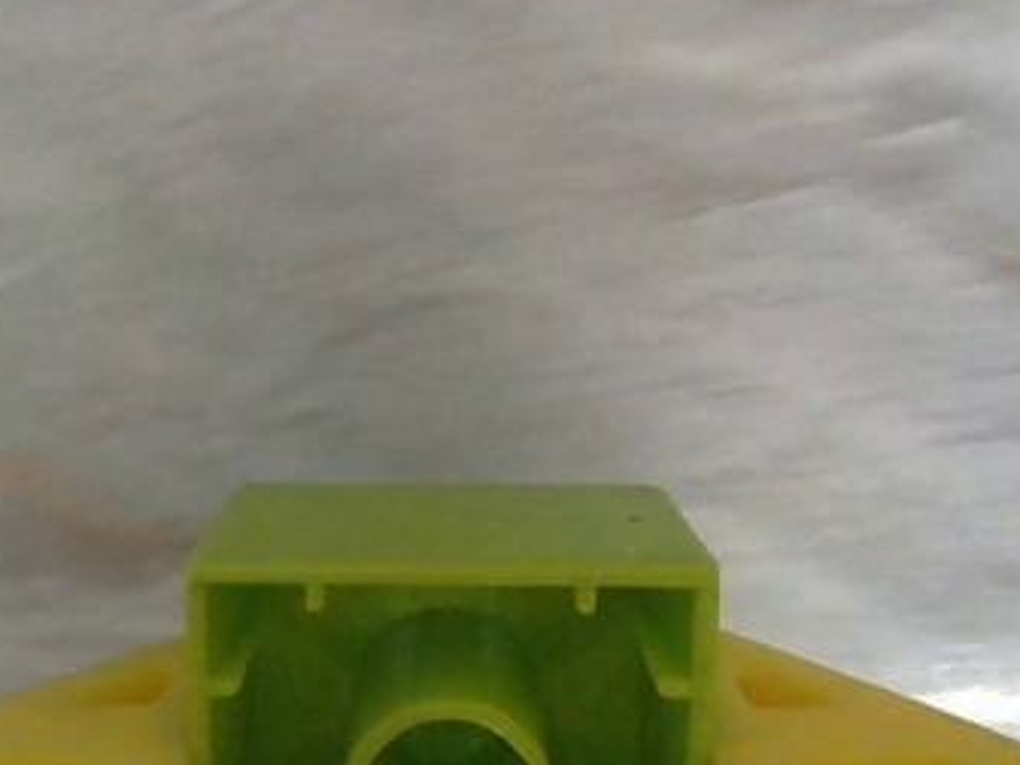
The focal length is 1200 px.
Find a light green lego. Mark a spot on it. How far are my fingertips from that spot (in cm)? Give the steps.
Where the fingertips would meet: pixel (447, 704), depth ≈ 9.3 cm
Light green lego: pixel (453, 681), depth ≈ 7.6 cm
Forward = object depth - fingertip depth = 7.6 - 9.3 = -1.7 cm
Right of the fingertips ≈ 0.0 cm
Down from the fingertips ≈ -0.8 cm
Total distance = sqrt(forward^2 + right^2 + down^2) = sqrt((-1.7)^2 + 0.0^2 + (-0.8)^2) = 1.9 cm
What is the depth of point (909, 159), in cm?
11.4
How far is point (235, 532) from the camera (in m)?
0.08
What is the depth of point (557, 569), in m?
0.07
